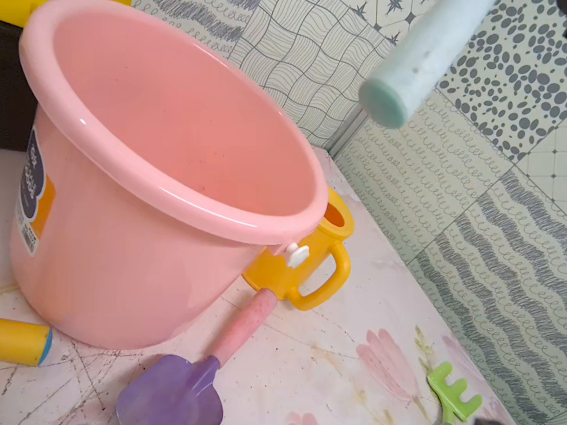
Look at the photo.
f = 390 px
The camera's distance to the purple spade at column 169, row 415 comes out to 12 inches.
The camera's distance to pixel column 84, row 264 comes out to 9 inches.
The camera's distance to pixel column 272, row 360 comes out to 16 inches.
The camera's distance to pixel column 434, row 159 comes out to 33 inches.
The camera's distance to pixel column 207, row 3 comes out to 24 inches.
